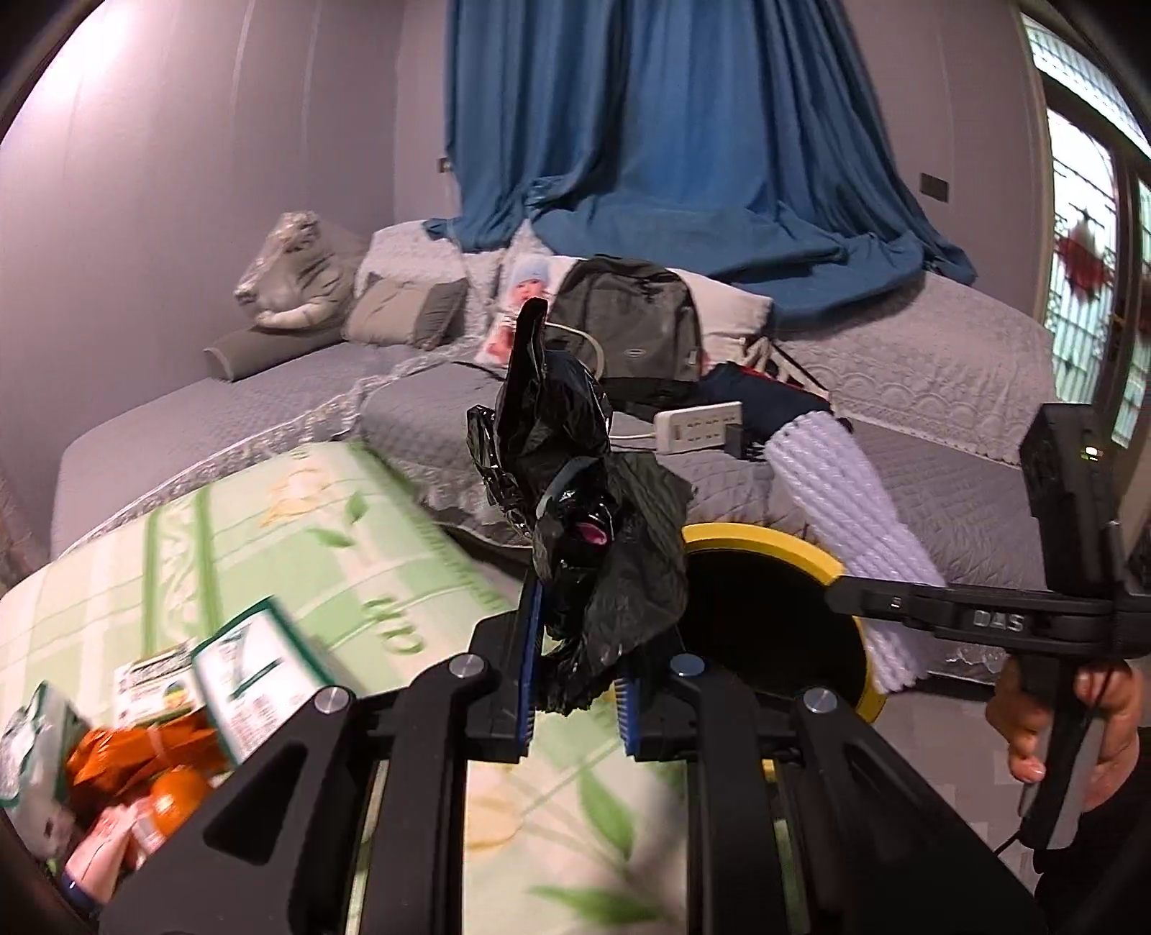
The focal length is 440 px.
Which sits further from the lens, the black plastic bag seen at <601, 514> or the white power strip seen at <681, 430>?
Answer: The white power strip sits farther back.
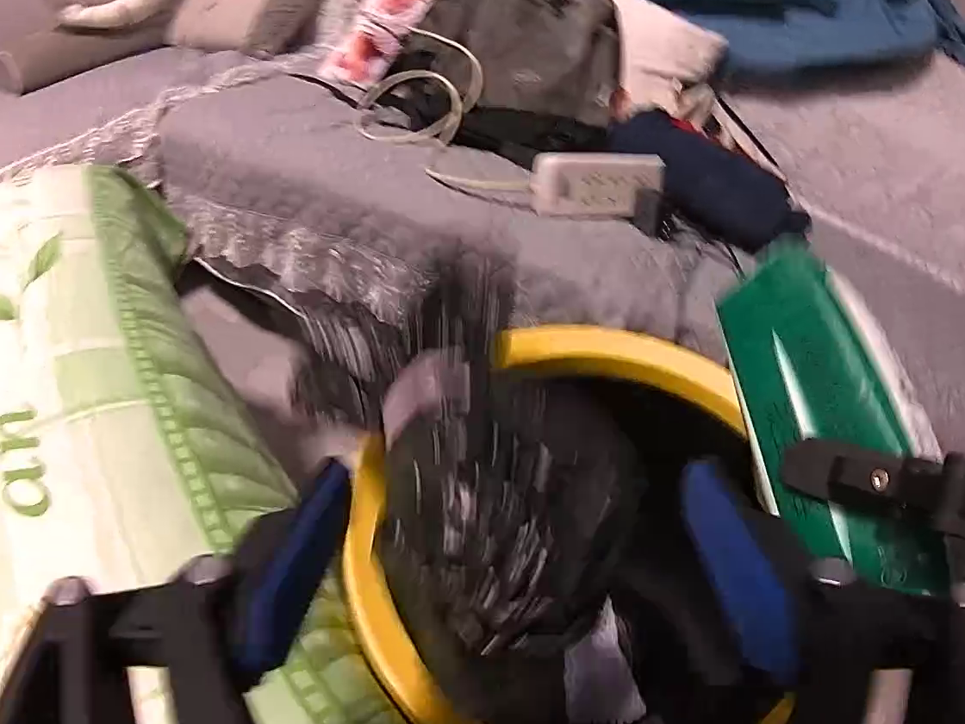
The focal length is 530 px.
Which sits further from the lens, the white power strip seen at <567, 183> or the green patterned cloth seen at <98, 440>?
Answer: The white power strip sits farther back.
